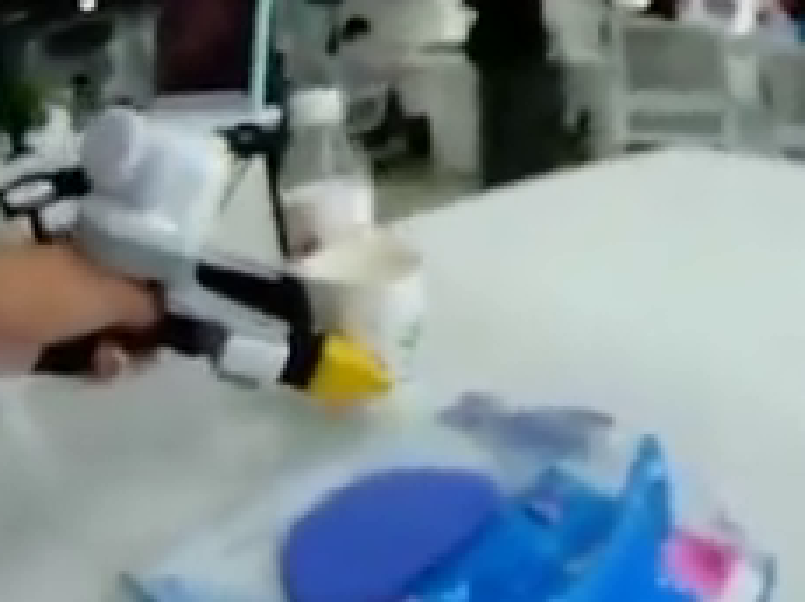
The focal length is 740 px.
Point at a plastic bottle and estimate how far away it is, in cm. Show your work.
Location: (327, 173)
Edge pixels: (281, 173), (369, 173)
Size in the image = 369 - 281 = 88 px
Physical size: about 5.8 cm
Distance from the camera = focal length * physical size / size in the image = 740 * 5.8 / 88 = 48.8 cm
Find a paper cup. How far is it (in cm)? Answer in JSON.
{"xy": [365, 281], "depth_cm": 39.7}
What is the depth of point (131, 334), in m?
0.352
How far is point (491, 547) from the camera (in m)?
0.270
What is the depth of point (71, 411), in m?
0.470
